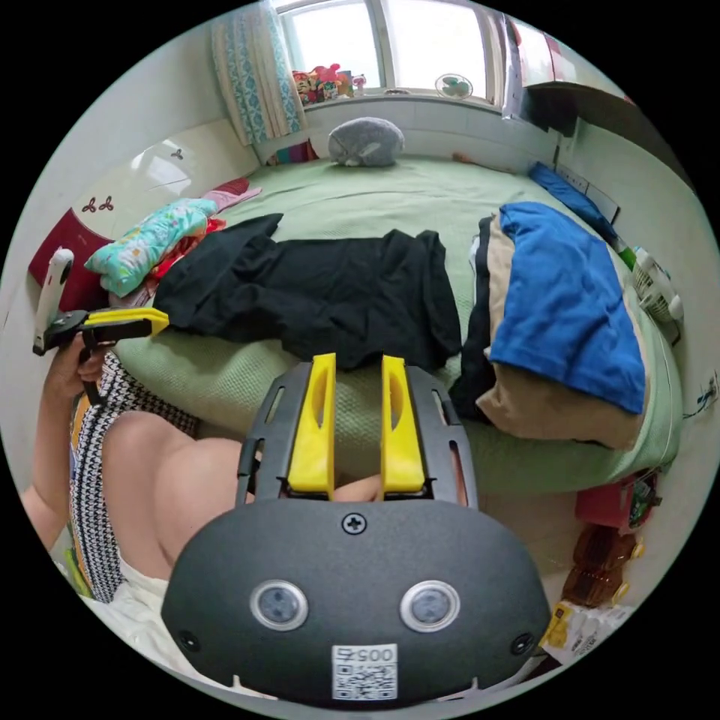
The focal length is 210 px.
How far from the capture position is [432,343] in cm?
23.1

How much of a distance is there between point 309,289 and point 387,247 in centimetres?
15.1

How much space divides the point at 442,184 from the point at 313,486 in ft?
2.821

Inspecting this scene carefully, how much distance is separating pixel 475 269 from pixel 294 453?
1.142ft

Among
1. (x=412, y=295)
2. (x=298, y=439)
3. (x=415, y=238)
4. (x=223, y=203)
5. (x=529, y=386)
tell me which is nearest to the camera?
(x=298, y=439)

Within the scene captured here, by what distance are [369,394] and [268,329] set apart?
0.563 ft

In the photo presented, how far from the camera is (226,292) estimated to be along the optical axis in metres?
0.299

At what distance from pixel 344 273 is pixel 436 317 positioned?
0.578ft

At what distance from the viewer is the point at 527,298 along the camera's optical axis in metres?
0.144

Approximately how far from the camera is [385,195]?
19.24 inches

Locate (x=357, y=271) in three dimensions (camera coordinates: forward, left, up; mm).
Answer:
(324, 7, 151)

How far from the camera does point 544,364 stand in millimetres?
130

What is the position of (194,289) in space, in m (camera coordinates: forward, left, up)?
(0.335, 0.345, 0.152)

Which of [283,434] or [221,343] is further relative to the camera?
[221,343]

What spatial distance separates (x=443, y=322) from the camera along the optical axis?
23.4 centimetres

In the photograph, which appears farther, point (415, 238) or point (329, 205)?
point (329, 205)

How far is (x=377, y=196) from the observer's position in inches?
19.24

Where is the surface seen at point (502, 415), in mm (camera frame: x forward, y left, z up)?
(152, -120, -44)

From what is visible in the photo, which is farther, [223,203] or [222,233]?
[223,203]

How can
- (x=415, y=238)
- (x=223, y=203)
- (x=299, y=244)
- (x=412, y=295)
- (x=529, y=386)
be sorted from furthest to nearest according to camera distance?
(x=223, y=203) > (x=299, y=244) > (x=415, y=238) > (x=412, y=295) > (x=529, y=386)

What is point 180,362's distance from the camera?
311mm

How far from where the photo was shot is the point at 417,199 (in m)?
0.457

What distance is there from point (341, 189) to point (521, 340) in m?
0.717
